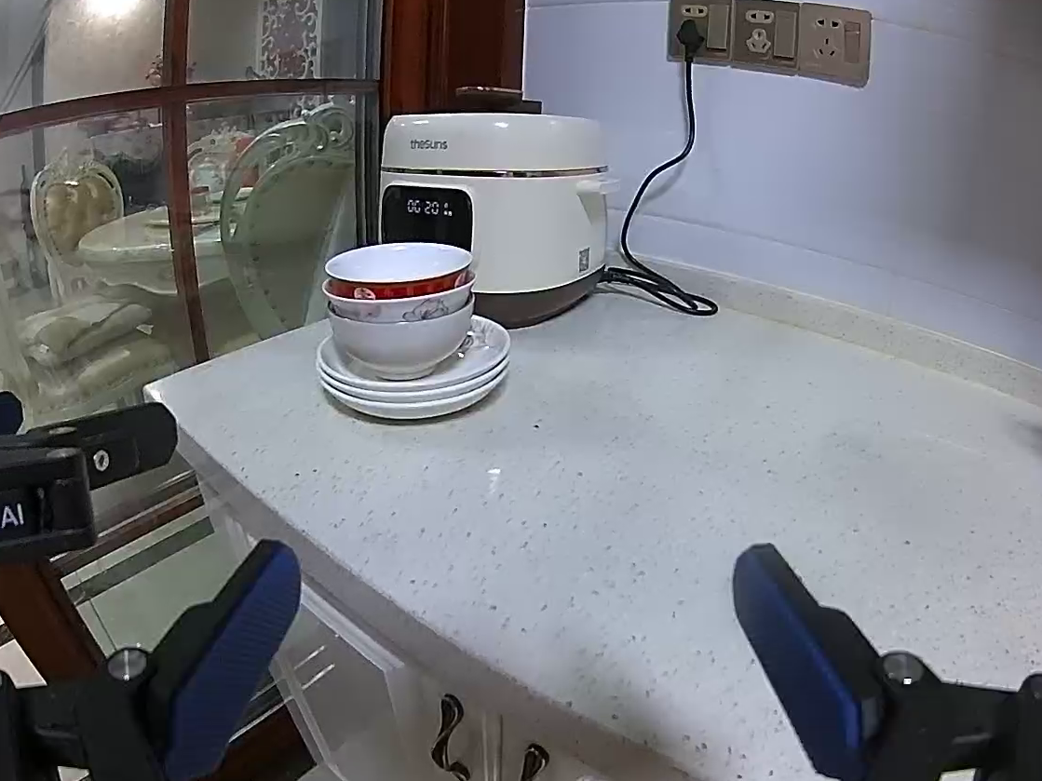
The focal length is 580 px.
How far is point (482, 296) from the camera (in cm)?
51.1
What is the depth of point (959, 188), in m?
0.434
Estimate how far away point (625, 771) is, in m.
0.184
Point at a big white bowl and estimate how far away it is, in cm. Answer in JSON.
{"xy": [393, 349], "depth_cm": 35.6}
